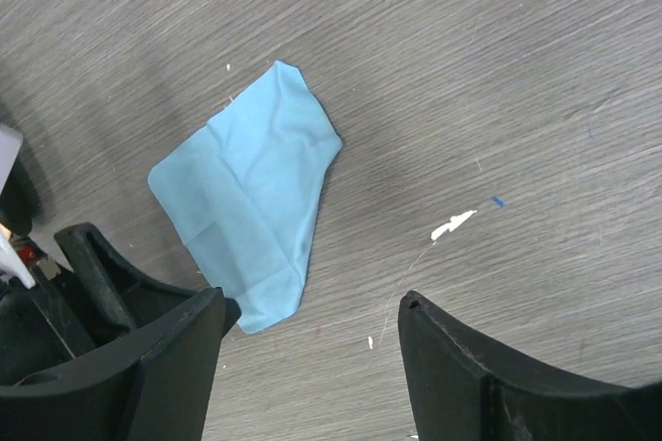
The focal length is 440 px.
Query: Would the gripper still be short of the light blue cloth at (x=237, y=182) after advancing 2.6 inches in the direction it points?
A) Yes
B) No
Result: A
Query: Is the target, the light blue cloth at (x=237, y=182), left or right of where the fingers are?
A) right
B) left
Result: B
